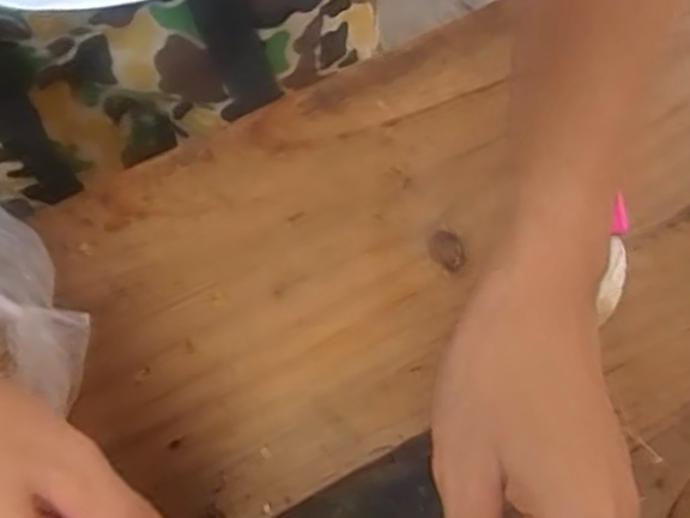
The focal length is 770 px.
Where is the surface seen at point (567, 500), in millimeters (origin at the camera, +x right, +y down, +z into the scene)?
(72, 77, 242)

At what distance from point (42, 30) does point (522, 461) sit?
36.9cm

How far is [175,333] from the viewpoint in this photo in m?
0.385

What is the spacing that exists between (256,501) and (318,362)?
6.7 cm

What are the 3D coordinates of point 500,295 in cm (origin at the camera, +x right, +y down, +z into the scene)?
(5.4, 1.3, 26.3)

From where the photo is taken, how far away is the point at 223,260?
1.302 feet

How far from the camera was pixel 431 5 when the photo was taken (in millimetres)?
1574

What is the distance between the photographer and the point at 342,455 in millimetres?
355

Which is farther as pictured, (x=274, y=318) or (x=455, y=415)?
(x=274, y=318)

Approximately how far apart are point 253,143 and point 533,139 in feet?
0.645

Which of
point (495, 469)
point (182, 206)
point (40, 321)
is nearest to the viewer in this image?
point (495, 469)

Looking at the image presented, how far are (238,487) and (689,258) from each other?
24.5 cm

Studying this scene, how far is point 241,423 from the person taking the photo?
36.4cm

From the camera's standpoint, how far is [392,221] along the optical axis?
1.304 feet

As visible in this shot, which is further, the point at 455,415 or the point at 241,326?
the point at 241,326

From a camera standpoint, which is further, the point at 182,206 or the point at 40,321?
the point at 182,206

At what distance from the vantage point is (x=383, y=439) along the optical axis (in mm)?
355

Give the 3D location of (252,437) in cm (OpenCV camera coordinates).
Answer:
(-4.1, 8.1, 36.1)

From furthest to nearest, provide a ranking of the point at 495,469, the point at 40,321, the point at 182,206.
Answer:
the point at 182,206
the point at 40,321
the point at 495,469

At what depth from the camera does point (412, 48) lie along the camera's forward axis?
441 millimetres

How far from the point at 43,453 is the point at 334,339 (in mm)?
140

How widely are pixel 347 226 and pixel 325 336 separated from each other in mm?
60

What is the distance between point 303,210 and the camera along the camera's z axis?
0.403 meters
